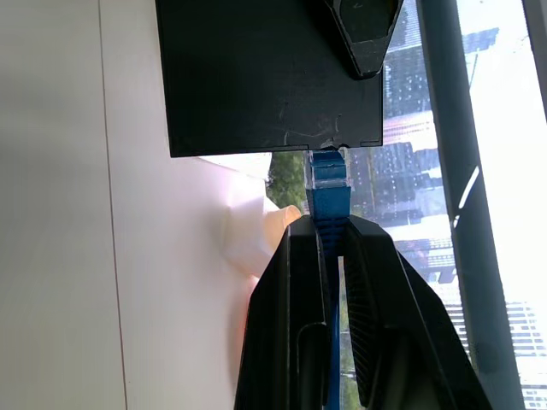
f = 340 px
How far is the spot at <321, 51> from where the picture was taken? 8.6 cm
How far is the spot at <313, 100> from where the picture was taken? 8.9 cm
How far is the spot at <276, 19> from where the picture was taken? 8.6 cm
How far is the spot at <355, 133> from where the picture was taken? 9.4 cm
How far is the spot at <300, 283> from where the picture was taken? 6.6 cm
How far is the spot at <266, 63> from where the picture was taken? 8.5 cm
